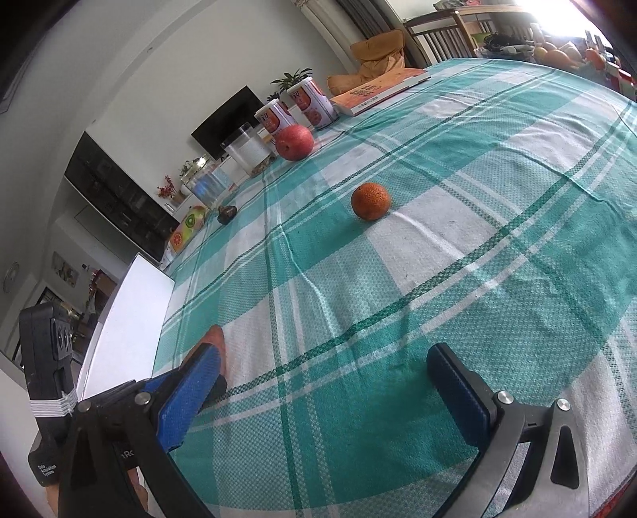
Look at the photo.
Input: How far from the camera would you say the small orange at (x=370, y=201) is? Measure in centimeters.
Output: Approximately 18.2 cm.
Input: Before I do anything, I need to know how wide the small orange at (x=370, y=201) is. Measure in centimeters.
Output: Approximately 3.2 cm.
